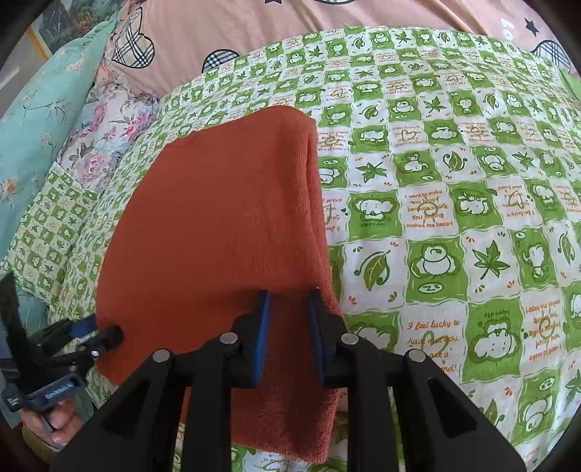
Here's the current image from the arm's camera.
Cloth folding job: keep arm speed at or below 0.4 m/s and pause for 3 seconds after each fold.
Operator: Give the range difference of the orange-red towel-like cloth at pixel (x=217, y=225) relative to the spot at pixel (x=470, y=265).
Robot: Around 0.052 m deeper.
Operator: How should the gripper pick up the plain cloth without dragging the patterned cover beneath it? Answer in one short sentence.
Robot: Pinch only the plain cloth near an edge and lift it gently straight up.
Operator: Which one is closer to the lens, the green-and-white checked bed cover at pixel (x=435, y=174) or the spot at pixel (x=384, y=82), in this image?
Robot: The green-and-white checked bed cover at pixel (x=435, y=174) is nearer.
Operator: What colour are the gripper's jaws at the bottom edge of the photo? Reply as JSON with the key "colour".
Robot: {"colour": "black"}
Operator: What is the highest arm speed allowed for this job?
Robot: 0.4 m/s
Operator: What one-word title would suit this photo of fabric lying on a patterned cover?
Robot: Laundry
